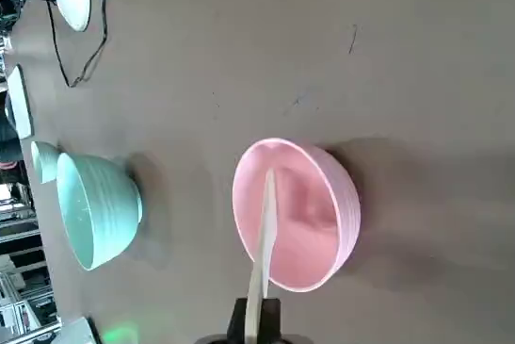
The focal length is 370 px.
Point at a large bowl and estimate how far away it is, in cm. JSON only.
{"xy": [98, 197], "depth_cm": 54.6}
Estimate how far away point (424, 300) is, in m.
0.267
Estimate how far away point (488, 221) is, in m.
0.225
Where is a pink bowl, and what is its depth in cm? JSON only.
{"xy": [318, 201], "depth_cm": 31.5}
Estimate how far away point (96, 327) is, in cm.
107.8
